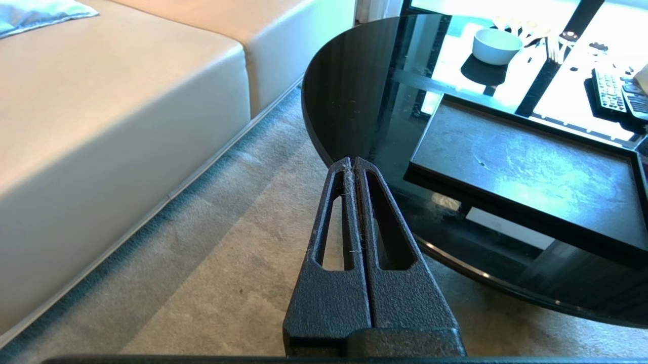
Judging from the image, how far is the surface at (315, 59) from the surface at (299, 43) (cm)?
46.5
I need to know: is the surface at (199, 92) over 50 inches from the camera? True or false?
False
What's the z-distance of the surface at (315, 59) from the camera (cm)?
78.0
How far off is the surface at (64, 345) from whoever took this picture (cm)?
74.2
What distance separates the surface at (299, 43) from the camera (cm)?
118.5
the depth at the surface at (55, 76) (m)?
0.691
